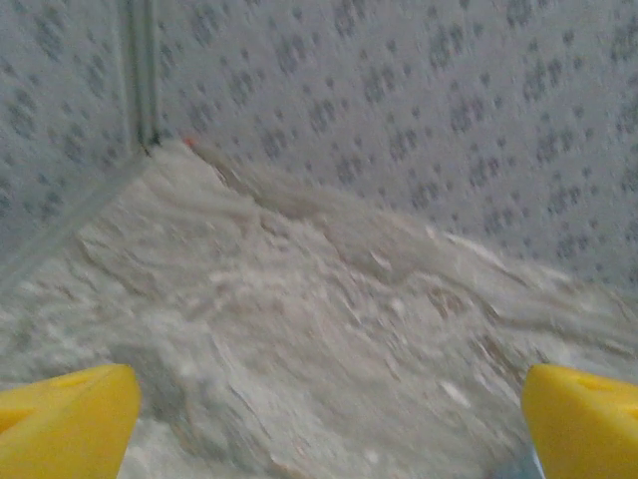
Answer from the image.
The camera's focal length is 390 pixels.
Operator: Depth order question: does point <518, 427> come after point <250, 464> going away from the camera?
1: No
2: Yes
Robot: 2
Operator: Depth order question: does point <104, 395> come after point <307, 75> going away from the camera?
1: No
2: Yes
Robot: 1
Operator: Depth order question: does point <444, 188> come after point <369, 441> going away from the camera?
1: Yes
2: No
Robot: 1
Operator: What distance separates point <170, 120> from the camera?
1: 591 millimetres
2: 977 millimetres
Robot: 1
Operator: How far apart are point <369, 441> and point <444, 188> in real space, point to point?
1: 746 millimetres
2: 357 millimetres
3: 171 millimetres
4: 82 millimetres
Robot: 2
Operator: how far is point <518, 427> from point <170, 120> in real life
1: 333 millimetres
2: 1077 millimetres
3: 185 millimetres
4: 599 millimetres
Robot: 4
